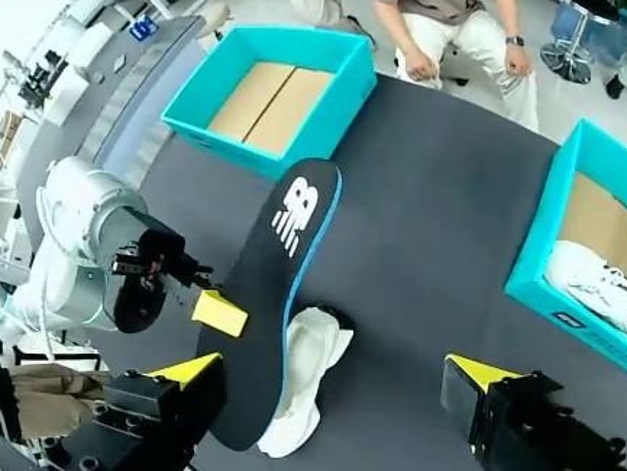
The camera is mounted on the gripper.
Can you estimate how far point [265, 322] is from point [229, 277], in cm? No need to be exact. They're about 5 centimetres apart.
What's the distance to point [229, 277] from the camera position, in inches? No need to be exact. That's 10 inches.
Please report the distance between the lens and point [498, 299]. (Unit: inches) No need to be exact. I'd estimate 17 inches.
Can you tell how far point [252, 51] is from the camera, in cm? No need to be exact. It's about 70 centimetres away.
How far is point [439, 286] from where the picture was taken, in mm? That's 466 millimetres.
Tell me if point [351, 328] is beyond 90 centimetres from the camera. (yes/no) no
